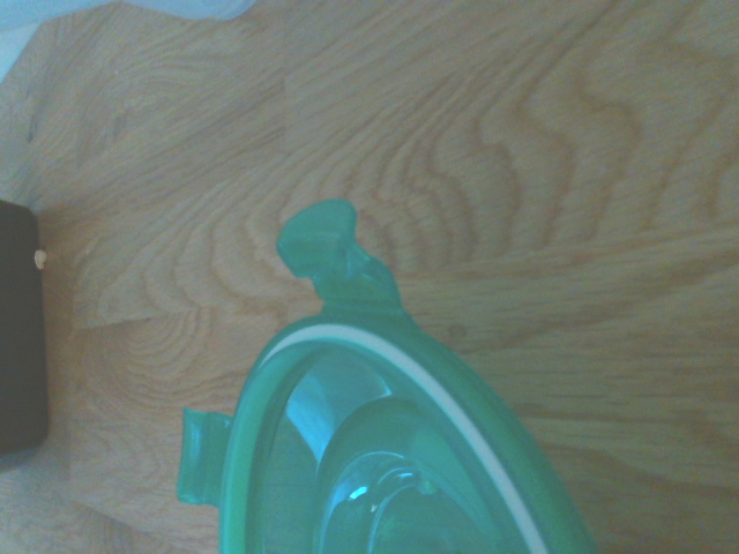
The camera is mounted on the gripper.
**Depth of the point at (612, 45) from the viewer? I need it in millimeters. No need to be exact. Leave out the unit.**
160

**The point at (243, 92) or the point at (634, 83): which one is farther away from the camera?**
point at (243, 92)

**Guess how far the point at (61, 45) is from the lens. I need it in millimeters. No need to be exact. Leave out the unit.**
491

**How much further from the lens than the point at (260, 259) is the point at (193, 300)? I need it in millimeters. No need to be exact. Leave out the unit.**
45

